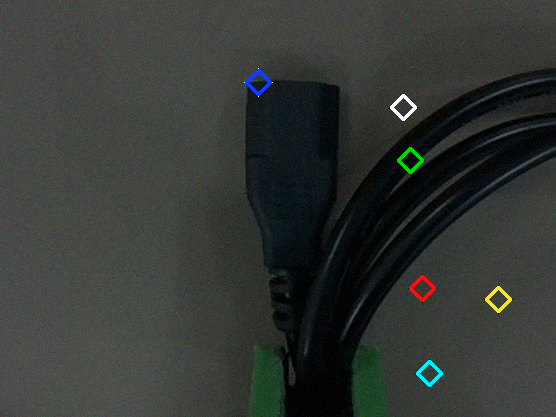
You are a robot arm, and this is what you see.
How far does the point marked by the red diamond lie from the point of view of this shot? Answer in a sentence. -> The z-distance from the camera to the point marked by the red diamond is 0.161 m.
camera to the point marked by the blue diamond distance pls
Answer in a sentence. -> The camera is separated from the point marked by the blue diamond by 0.138 m.
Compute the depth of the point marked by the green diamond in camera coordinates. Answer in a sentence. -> The depth of the point marked by the green diamond is 0.142 m.
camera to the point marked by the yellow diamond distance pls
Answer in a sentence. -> The depth of the point marked by the yellow diamond is 0.161 m.
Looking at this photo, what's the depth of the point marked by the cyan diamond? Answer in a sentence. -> The depth of the point marked by the cyan diamond is 0.167 m.
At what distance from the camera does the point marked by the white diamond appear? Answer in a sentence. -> The point marked by the white diamond appears at a camera distance of 0.150 m.
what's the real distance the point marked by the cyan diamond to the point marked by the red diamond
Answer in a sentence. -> The estimated distance from the point marked by the red diamond to the point marked by the cyan diamond is 0.027 m.
